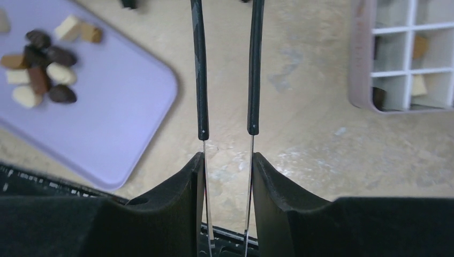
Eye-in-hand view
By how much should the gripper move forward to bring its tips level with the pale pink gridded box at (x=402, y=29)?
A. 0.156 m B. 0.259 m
A
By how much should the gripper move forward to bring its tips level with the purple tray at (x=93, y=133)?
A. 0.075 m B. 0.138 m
B
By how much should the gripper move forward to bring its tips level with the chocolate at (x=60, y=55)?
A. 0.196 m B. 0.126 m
A
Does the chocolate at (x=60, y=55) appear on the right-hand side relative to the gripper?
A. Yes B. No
B
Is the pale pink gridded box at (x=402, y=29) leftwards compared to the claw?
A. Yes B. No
B
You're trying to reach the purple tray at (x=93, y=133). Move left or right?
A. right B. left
B
